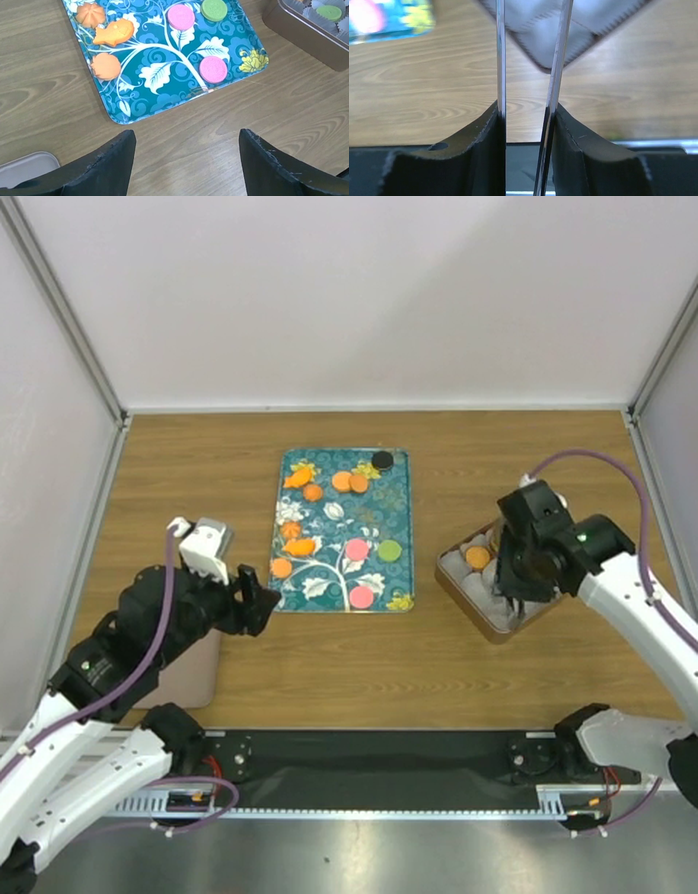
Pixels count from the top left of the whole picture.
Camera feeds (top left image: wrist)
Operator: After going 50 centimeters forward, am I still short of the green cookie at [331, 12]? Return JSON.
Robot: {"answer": false}
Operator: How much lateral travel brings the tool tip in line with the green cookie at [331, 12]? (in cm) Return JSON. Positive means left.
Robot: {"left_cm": -26.1}
